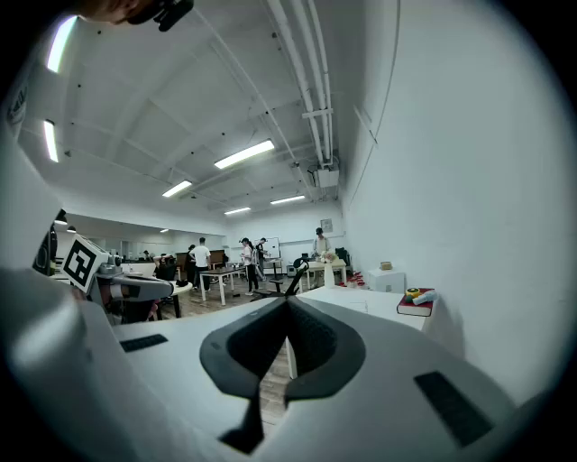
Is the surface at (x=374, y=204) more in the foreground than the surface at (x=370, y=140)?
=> nope
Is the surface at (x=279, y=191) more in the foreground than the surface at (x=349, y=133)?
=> nope
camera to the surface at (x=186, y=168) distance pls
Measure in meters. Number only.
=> 3.43
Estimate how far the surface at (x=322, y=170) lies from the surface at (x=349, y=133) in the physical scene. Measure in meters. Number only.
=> 1.20
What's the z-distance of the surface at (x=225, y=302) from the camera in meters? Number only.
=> 3.03
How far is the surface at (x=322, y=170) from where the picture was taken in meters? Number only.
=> 3.20
